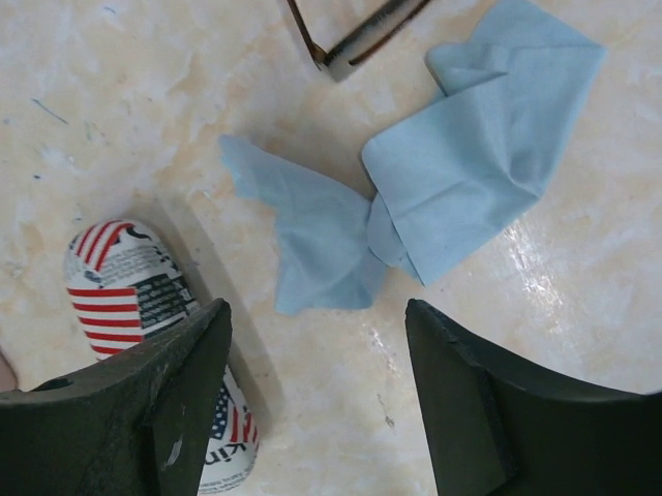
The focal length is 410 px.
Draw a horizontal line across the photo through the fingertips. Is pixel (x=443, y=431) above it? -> No.
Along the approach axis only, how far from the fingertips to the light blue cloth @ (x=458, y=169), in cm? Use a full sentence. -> In the pointing direction, the distance still to close between the jaws and the light blue cloth @ (x=458, y=169) is 7.4 cm.
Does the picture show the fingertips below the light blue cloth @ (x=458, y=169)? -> Yes.
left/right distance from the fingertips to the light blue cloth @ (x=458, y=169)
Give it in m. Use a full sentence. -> To line the gripper up with the light blue cloth @ (x=458, y=169), it needs to move 0.065 m to the right.
